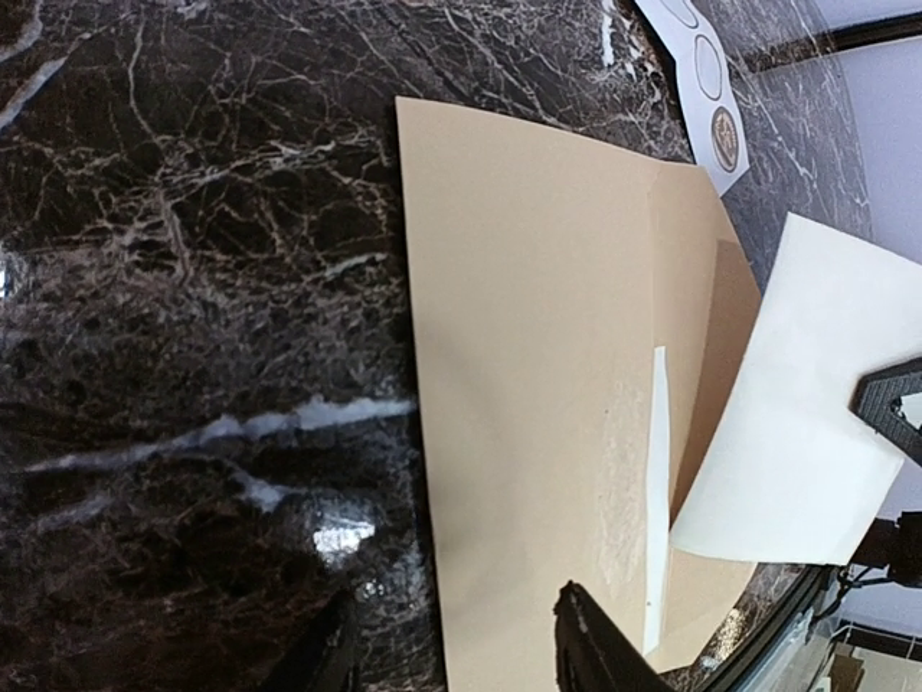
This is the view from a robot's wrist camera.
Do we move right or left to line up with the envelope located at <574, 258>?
right
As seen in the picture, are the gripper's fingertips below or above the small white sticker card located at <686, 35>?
below
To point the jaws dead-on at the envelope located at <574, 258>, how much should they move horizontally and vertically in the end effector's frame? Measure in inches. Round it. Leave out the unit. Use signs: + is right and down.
+1, -2
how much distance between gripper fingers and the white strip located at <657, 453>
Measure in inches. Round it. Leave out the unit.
4
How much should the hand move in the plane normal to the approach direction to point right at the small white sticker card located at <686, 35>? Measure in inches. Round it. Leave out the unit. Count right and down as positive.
+4, -6
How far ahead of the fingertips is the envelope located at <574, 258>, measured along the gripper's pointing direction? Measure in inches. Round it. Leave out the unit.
3
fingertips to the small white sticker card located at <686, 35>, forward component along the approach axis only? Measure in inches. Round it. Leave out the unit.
6
